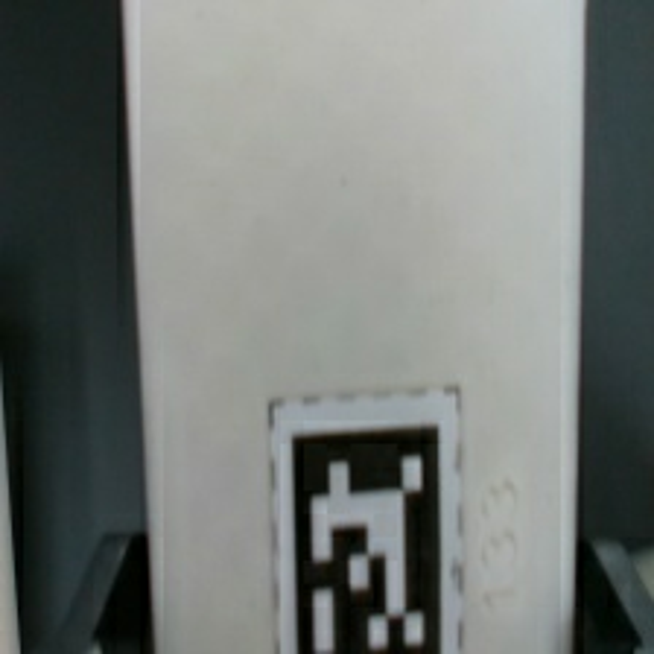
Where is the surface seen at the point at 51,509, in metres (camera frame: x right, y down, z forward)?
(-0.122, 0.046, 0.201)

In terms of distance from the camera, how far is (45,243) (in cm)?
19.5

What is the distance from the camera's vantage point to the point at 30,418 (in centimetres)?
19.8

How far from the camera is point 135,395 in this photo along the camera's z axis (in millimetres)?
204

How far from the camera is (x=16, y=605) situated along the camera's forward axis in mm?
198

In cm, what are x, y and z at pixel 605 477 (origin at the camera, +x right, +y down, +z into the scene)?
(13.9, 4.4, 23.5)

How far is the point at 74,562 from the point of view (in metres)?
0.204

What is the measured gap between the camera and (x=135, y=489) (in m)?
0.207

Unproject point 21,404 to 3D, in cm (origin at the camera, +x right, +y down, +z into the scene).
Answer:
(-13.2, 2.0, 19.7)

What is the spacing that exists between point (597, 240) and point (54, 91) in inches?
9.84

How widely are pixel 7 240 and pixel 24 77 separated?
0.039 m

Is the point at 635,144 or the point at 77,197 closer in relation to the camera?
the point at 77,197

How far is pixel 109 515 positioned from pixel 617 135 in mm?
259

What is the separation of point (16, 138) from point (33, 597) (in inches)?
4.37

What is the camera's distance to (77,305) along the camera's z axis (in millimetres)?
198

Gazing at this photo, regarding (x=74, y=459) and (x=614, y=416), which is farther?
(x=614, y=416)

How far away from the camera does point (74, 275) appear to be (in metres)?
0.198

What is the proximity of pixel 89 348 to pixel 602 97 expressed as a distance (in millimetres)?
247

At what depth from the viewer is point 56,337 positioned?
0.649ft

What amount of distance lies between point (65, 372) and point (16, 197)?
4.5 cm
